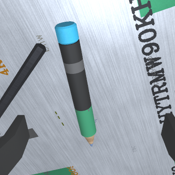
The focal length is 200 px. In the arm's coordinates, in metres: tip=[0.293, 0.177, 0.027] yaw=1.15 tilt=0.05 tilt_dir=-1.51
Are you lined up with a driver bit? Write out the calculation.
Driver bit: at (18, 81)
Going straight down, the gripper lands at: (97, 103)
Error right in the image ~ -0.056 m
Error up in the image ~ 0.023 m
Image right, in the arm's axes = (cos(yaw), sin(yaw)) = (cos(1.15), sin(1.15)) = (0.408, 0.913)
Image up, in the arm's axes = (-sin(yaw), cos(yaw)) = (-0.913, 0.408)
Move = error right * image right + error up * image up = -0.056 * (0.408, 0.913) + 0.023 * (-0.913, 0.408) = (-0.044, -0.042) m
Target = tip + move = (0.293, 0.177) + (-0.044, -0.042) = (0.249, 0.135) m
Length of the move = sqrt((-0.044)**2 + (-0.042)**2) = 0.061 m
Lined up (within 0.02 m)? 0.061 >= 0.02, so no
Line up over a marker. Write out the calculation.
Marker: at (76, 77)
Going straight down, the gripper lands at: (97, 103)
Error right in the image ~ -0.013 m
Error up in the image ~ 0.030 m
Image right, in the arm's axes = (cos(yaw), sin(yaw)) = (cos(1.15), sin(1.15)) = (0.408, 0.913)
Image up, in the arm's axes = (-sin(yaw), cos(yaw)) = (-0.913, 0.408)
Move = error right * image right + error up * image up = -0.013 * (0.408, 0.913) + 0.030 * (-0.913, 0.408) = (-0.033, 0.000) m
Target = tip + move = (0.293, 0.177) + (-0.033, 0.000) = (0.260, 0.177) m
Length of the move = sqrt((-0.033)**2 + 0.000**2) = 0.033 m
Already lined up (within 0.02 m)? 0.033 >= 0.02, so no
